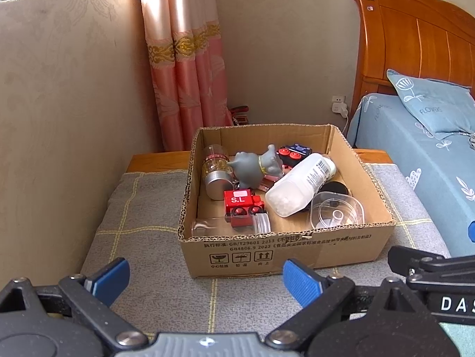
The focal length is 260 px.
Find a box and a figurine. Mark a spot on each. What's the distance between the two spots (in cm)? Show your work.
Box: pixel (249, 254), depth ≈ 27.3 cm
Figurine: pixel (249, 167), depth ≈ 36.8 cm
Gap across the image ≈ 10.5 cm
Depth gap = 36.8 - 27.3 = 9.5 cm
Distance = √(gap across the image² + depth gap²) = √(10.5² + 9.5²) = 14.2 cm
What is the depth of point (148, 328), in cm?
26.6
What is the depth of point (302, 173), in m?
0.313
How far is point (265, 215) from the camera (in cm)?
29.4
